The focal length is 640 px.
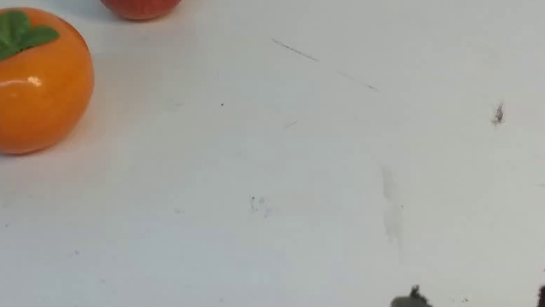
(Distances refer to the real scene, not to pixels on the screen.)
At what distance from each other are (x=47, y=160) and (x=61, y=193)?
3.0 centimetres

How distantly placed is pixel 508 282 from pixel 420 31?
217mm

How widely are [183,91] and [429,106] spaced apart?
147 millimetres

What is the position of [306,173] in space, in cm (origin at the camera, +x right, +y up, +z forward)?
(1.8, -1.1, 33.5)

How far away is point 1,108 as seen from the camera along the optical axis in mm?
313

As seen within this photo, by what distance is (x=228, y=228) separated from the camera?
0.304m

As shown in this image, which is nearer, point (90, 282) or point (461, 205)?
point (90, 282)

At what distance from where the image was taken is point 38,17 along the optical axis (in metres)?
0.348

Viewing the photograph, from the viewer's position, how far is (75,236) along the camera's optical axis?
30.1 cm

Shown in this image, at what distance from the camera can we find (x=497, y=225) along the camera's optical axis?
12.05 inches

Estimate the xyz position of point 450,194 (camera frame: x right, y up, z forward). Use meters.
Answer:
(0.088, -0.021, 0.323)

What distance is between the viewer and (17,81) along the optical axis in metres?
0.314

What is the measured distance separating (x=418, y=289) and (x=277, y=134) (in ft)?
0.409

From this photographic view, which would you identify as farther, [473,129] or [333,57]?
[333,57]

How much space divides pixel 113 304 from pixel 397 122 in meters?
0.190

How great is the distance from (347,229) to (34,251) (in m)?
0.148

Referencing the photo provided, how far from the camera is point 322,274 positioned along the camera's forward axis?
0.283 meters

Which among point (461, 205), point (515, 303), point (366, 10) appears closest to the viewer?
point (515, 303)

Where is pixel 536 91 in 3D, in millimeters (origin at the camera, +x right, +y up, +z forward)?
(155, 36, 391)

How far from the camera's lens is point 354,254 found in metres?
0.291

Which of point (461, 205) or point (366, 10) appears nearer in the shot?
point (461, 205)

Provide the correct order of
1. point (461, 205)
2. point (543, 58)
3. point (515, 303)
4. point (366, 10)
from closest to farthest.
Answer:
point (515, 303), point (461, 205), point (543, 58), point (366, 10)

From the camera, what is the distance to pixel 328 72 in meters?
0.411
